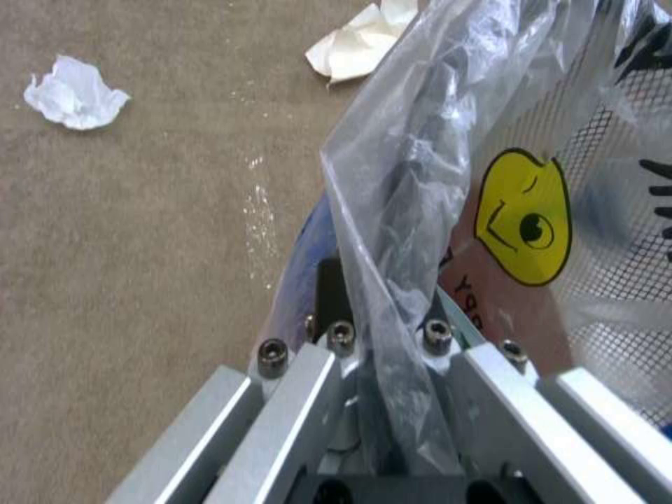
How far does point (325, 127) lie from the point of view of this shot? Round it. about 23 inches
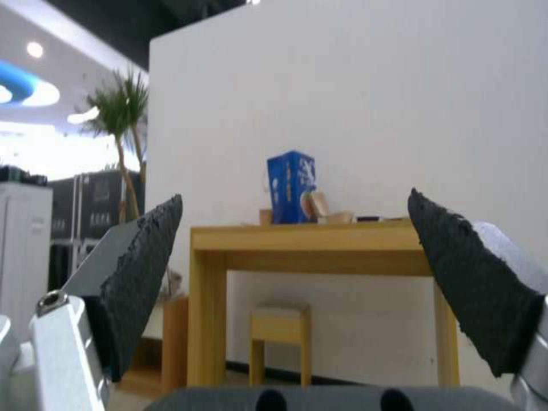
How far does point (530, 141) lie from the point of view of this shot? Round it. about 58 inches
